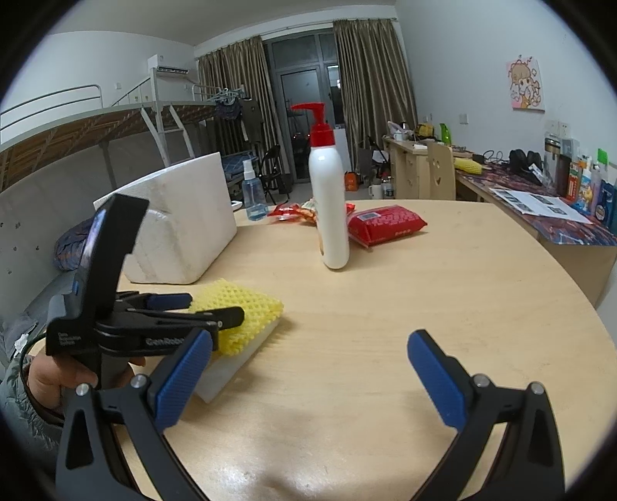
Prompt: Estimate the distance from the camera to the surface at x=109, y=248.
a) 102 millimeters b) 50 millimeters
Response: a

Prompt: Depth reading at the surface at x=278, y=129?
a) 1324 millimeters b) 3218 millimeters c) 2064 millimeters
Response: b

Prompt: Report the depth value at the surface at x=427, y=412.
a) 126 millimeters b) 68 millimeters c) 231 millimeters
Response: a

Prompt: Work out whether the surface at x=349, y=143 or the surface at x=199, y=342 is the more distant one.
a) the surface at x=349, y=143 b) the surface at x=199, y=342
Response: a

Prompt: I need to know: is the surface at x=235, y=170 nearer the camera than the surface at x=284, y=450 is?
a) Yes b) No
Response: b

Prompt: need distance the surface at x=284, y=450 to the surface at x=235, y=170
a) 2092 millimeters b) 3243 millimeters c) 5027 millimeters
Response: b

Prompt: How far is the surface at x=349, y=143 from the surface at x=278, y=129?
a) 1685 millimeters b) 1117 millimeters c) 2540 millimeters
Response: b

